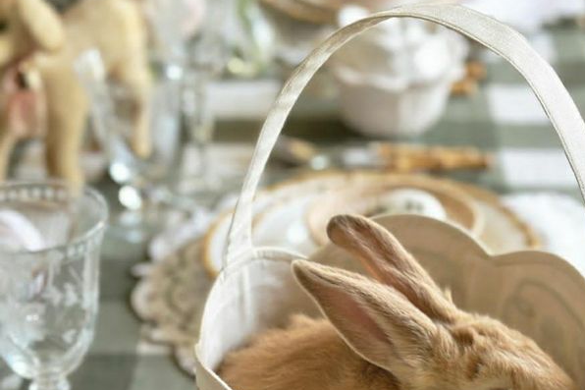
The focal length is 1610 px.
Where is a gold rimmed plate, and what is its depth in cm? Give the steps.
Pixel: (365, 195)
Edge pixels: (212, 224), (533, 230)
Size in the image = √((533 - 212)² + (230 - 224)²) = 321 px
Actual size ≈ 23.3 cm
Depth = focal length · actual size / size in the image = 1610 · 23.3 / 321 = 116.9 cm
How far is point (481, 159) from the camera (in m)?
1.336
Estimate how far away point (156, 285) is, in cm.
118.1
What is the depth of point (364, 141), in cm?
139.8
